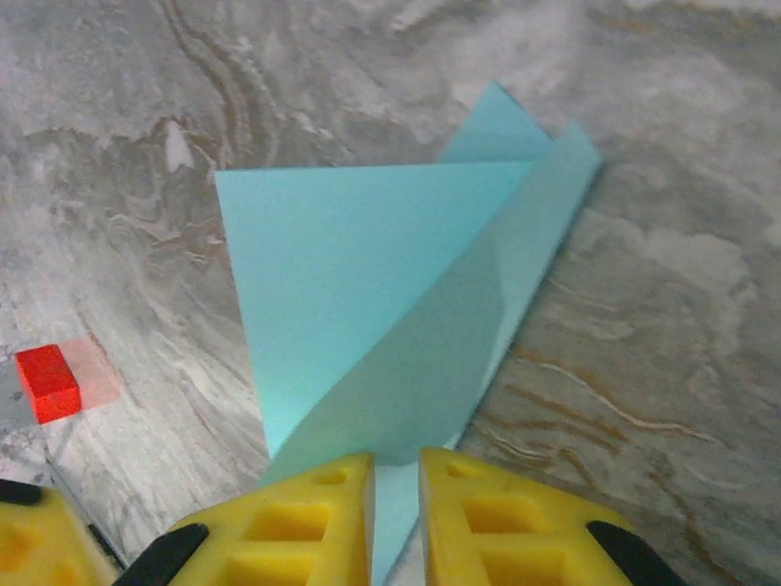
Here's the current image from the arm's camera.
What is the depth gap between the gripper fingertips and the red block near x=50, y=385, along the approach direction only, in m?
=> 0.239 m
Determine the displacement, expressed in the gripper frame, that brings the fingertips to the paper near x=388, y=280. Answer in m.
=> left 0.002 m; up 0.029 m; forward 0.029 m
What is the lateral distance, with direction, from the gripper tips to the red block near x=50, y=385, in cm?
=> left 27.1 cm
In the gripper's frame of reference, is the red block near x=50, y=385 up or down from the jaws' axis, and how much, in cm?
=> down 15.3 cm
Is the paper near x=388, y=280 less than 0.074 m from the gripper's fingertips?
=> yes
